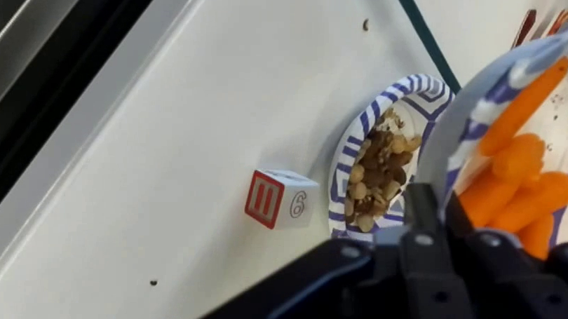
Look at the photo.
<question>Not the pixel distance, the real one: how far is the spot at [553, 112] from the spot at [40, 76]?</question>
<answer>24.5 cm.</answer>
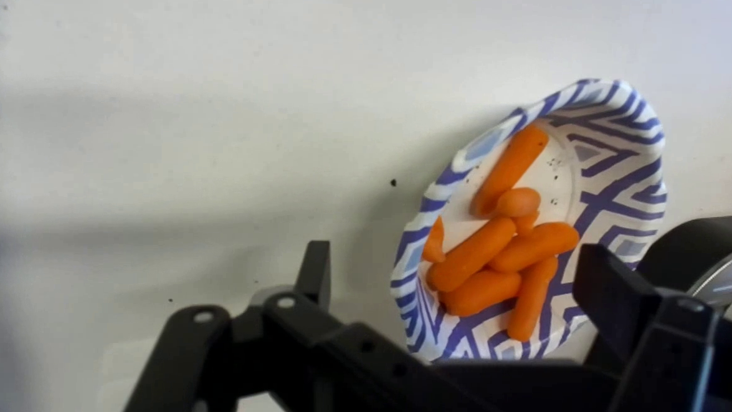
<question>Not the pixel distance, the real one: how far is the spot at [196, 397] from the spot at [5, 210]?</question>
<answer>11.1 cm.</answer>
